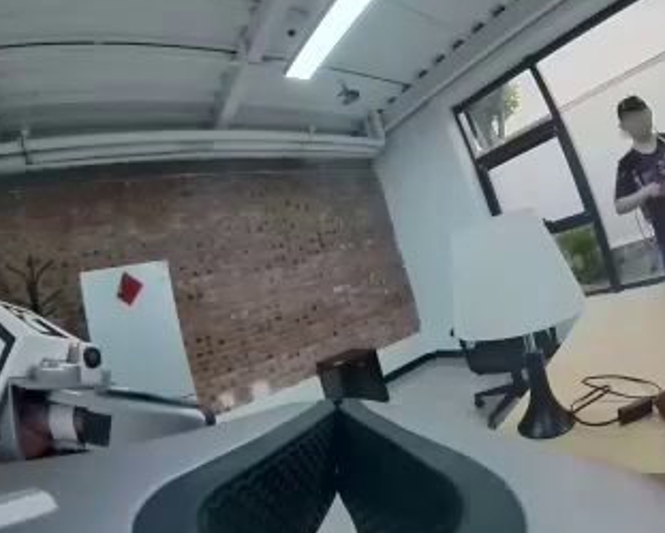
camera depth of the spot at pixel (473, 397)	2.26 m
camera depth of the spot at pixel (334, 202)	3.42 m
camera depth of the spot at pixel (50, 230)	2.01 m
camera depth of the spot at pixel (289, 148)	2.96 m
